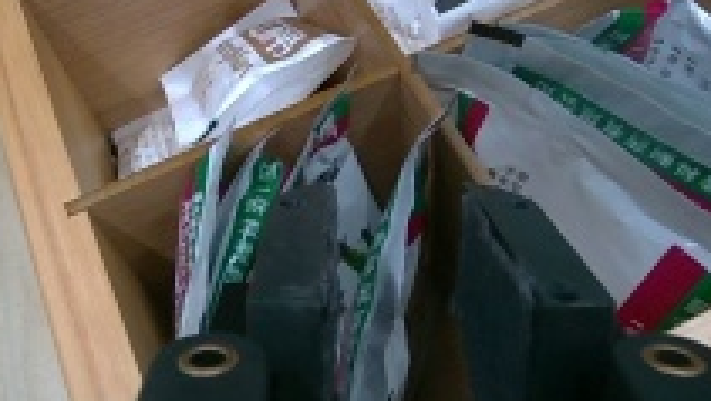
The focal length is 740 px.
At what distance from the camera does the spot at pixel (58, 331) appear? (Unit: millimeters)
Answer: 123
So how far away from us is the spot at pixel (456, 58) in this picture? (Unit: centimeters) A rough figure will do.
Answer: 14
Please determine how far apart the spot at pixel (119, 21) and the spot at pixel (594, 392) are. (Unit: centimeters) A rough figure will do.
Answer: 16
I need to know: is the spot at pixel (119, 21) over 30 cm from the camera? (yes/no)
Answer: No.
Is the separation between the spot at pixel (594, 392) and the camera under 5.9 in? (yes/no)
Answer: Yes.
